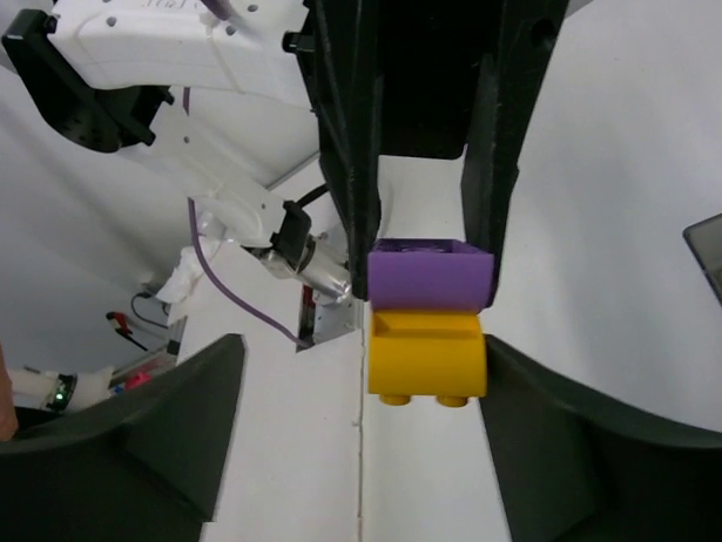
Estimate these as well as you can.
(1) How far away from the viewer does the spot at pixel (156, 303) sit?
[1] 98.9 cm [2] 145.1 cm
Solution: 2
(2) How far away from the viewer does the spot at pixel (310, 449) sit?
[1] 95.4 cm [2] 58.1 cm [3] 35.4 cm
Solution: 2
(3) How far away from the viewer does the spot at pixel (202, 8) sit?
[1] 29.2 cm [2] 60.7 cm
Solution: 1
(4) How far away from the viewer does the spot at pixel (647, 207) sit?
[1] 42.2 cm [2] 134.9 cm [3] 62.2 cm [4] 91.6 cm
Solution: 1
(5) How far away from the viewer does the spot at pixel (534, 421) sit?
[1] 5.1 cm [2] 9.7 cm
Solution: 2
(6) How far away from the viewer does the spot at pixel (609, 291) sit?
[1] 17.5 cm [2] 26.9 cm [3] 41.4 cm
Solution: 3
